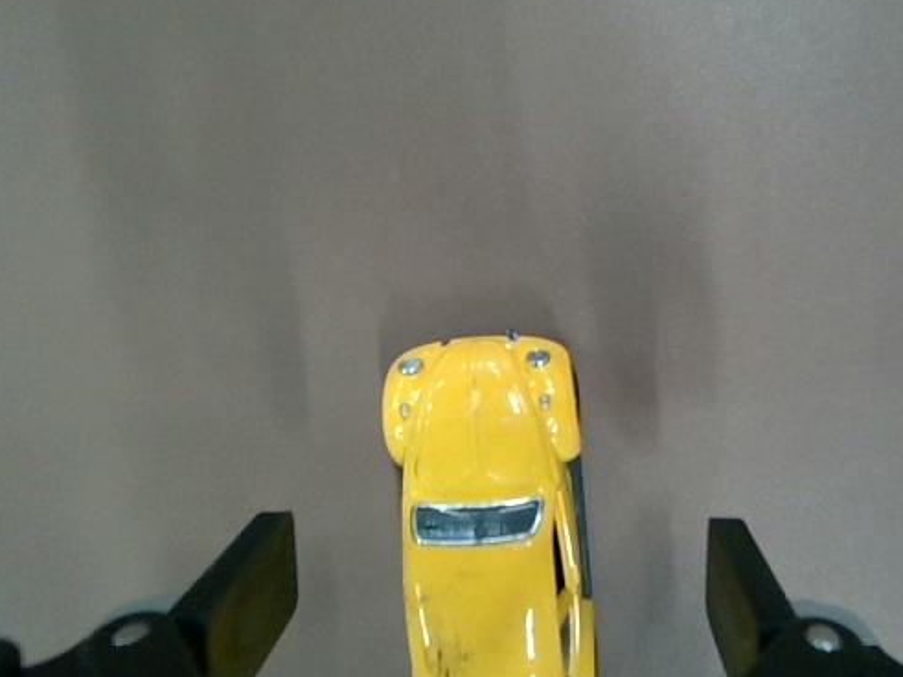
Question: aligned with the car near x=482, y=435 within 0.011 m? True or false?
Answer: false

